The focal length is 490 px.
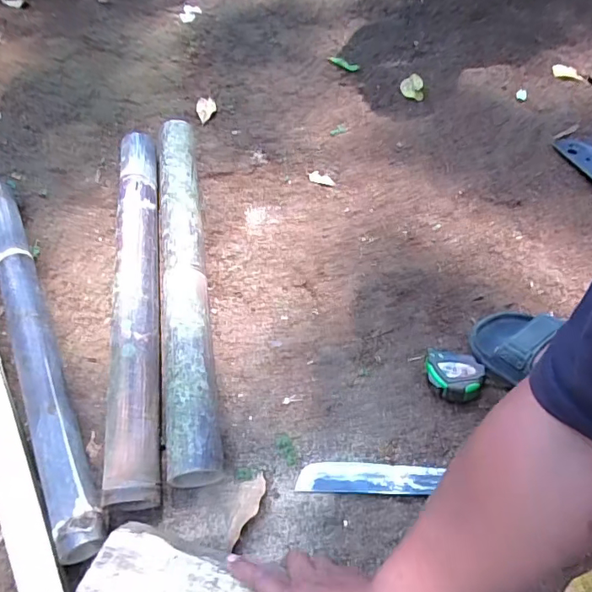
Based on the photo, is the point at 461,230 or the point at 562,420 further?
the point at 461,230

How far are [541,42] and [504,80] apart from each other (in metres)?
0.220

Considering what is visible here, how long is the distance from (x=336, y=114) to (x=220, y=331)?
0.605 metres

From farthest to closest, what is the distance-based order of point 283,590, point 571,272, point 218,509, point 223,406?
point 571,272, point 223,406, point 218,509, point 283,590

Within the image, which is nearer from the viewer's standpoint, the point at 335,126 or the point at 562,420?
the point at 562,420

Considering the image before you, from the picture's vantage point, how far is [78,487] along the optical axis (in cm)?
60.4

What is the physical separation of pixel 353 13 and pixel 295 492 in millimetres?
1250

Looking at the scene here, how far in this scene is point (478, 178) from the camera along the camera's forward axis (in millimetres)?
945

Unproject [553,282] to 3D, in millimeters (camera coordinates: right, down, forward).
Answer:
(418, -23, 784)

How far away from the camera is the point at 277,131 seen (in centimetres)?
106.3

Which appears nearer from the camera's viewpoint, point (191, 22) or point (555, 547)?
point (555, 547)

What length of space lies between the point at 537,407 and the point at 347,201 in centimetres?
68.6

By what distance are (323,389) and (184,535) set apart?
264 millimetres

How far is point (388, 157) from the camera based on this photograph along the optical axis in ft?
3.280

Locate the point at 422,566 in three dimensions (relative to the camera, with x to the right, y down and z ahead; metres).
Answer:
(0.089, 0.189, 0.340)

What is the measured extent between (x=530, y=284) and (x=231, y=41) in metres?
0.959

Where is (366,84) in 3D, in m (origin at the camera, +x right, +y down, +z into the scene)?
(0.168, -0.505, 1.160)

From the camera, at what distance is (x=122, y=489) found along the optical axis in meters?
0.579

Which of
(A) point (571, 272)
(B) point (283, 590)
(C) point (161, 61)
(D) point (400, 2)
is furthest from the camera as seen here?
(D) point (400, 2)

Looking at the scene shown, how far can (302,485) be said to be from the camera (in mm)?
631

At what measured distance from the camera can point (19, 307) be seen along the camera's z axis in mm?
756

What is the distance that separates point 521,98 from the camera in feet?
3.612

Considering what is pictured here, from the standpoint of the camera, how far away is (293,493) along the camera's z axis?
2.066 feet
